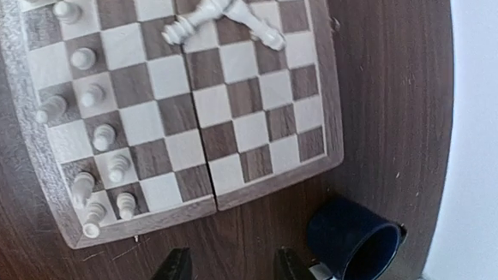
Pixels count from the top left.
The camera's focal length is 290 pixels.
The along-axis distance from the fingertips to the board at (220,120) works out to 0.15 m.
To center on the pawn at (53,109), the arm must translate left.
Relative to the jaws, the side-to-side position of the dark blue mug is 0.12 m right.
Moving straight along its axis, the tool tip reaches the level of the pawn at (53,109) after 0.10 m.
Along the tool axis, the dark blue mug sits beyond the tool tip by 0.12 m.
